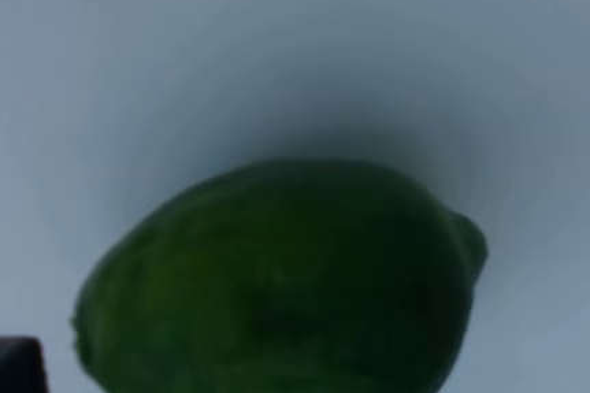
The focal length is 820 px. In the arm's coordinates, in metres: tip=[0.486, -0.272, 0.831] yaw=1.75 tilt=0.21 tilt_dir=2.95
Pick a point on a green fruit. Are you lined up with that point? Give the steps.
Green fruit: pixel (278, 308)
Where the gripper would land: (343, 274)
Error right in the picture ≈ -0.013 m
Error up in the picture ≈ -0.006 m
Picture right, in the arm's axes = (cos(yaw), sin(yaw)) = (cos(1.75), sin(1.75)) = (-0.178, 0.984)
Picture up, in the arm's axes = (-sin(yaw), cos(yaw)) = (-0.984, -0.178)
Move = error right × picture right + error up × picture up = -0.013 × (-0.178, 0.984) + (-0.006) × (-0.984, -0.178) = (0.008, -0.012) m
Goal = tip + move = (0.486, -0.272) + (0.008, -0.012) = (0.494, -0.284) m
Length of the move = √(0.008² + (-0.012)²) = 0.014 m
Lined up (within 0.02 m)? 0.014 < 0.02, so yes
